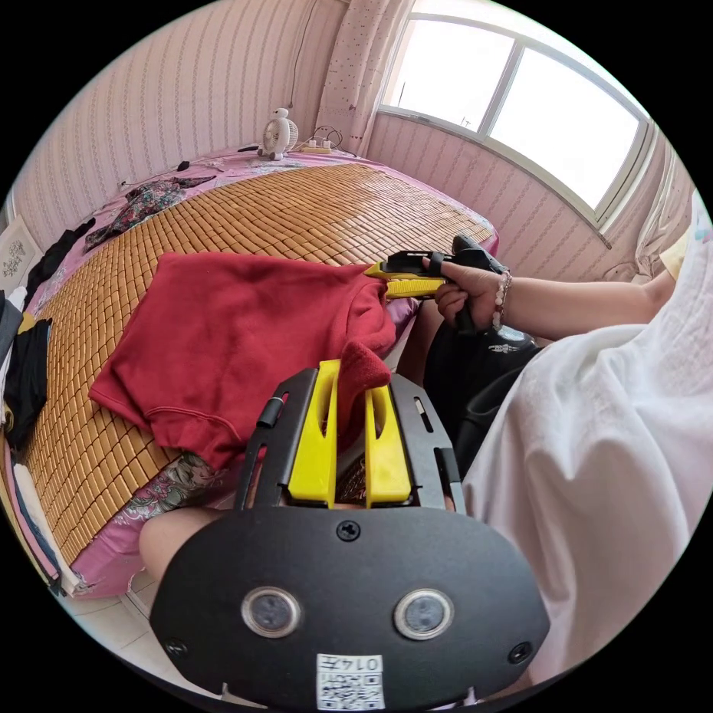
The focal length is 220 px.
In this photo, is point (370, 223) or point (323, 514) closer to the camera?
point (323, 514)

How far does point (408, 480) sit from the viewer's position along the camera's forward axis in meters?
0.063

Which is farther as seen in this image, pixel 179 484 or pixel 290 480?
pixel 179 484

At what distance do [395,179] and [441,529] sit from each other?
1.239 m

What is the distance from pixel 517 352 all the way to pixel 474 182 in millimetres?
1599

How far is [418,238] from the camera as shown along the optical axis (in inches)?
21.51

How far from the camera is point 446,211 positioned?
2.435 feet

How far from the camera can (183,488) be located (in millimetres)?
204

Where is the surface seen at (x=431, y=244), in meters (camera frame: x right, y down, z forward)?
(0.211, -0.316, 0.543)

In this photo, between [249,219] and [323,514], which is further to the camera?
[249,219]

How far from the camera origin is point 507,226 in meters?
1.130

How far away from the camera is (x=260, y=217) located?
48.7 centimetres

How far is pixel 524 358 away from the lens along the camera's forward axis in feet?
0.789

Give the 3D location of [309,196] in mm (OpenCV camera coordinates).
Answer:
(-155, -528, 589)

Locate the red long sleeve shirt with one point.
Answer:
(239, 340)

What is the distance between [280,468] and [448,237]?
74.9 cm

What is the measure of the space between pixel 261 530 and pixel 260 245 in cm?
51.4

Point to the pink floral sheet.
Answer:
(133, 516)

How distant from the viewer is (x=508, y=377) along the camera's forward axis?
23.3 centimetres

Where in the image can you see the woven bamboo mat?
(292, 208)
